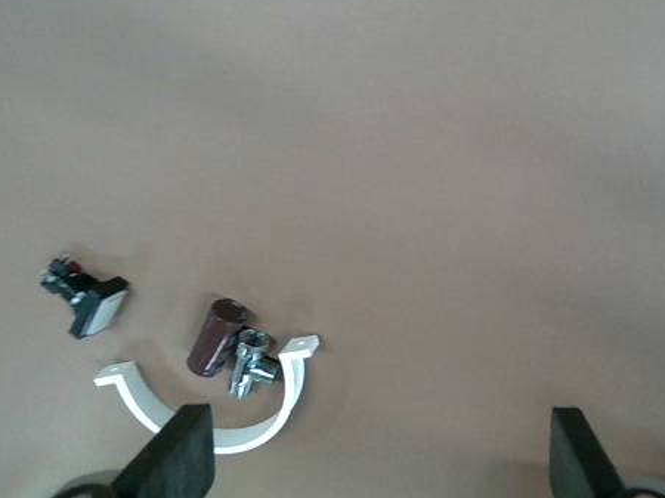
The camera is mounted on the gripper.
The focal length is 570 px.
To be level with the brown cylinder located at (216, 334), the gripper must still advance 286 mm.
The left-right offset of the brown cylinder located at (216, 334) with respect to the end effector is 150 mm to the left.
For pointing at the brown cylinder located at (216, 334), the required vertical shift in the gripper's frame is down.
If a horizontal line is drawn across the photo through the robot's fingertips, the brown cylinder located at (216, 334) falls above it.
